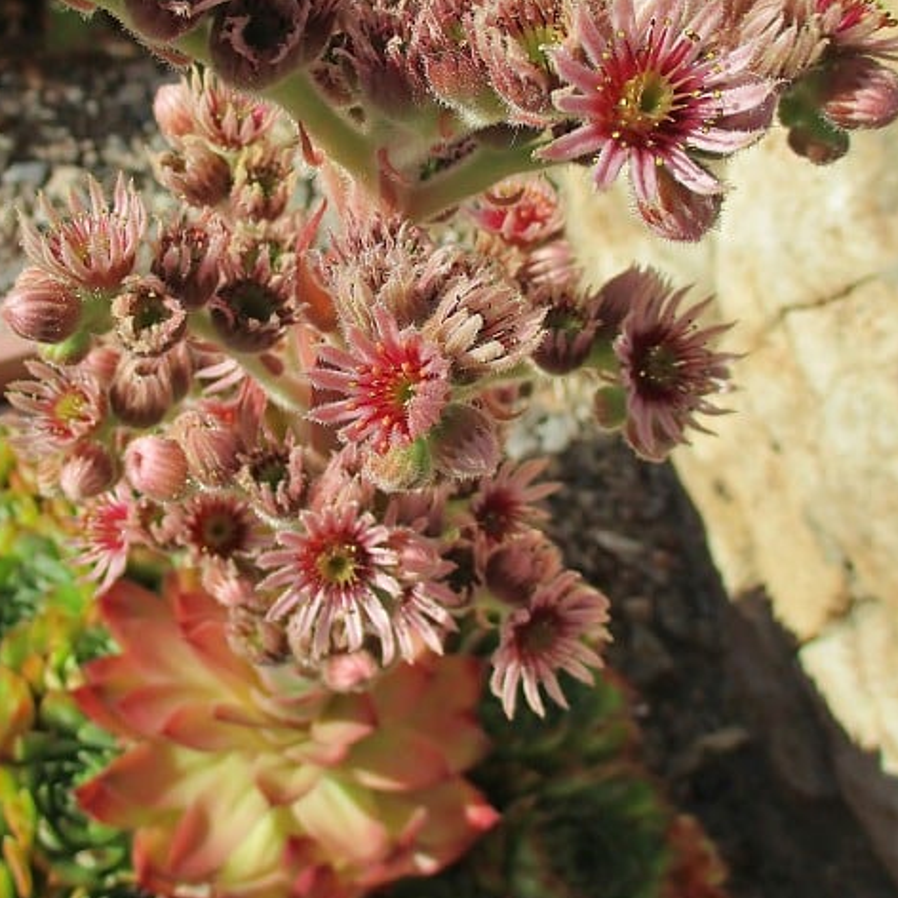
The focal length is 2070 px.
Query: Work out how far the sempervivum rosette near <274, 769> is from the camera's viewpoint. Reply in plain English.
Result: 15.3 inches, roughly.
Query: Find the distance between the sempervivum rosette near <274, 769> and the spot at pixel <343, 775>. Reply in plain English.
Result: It comes to 0.5 inches.
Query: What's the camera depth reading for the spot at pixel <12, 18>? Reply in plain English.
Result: 23.4 inches, roughly.
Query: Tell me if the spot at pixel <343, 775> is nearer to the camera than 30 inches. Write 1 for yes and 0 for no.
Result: 1
